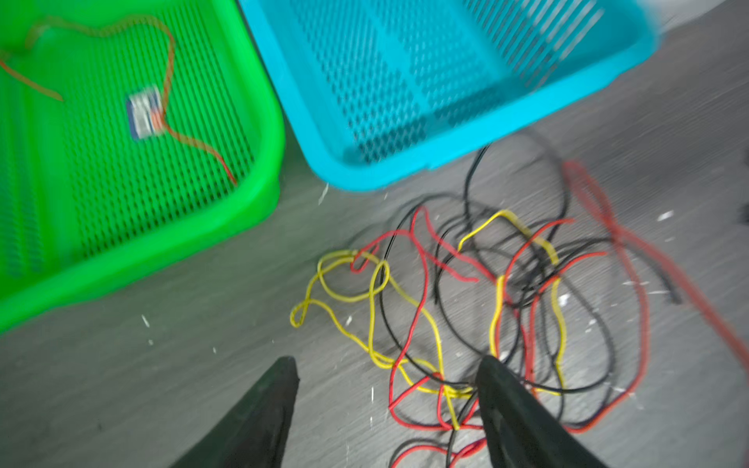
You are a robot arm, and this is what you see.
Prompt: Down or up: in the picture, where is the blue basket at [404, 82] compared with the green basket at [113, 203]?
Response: up

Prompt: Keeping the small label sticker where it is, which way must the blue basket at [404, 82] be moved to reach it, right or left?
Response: left

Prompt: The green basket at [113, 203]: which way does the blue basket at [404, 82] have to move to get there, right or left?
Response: left

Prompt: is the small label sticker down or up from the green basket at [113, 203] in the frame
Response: up

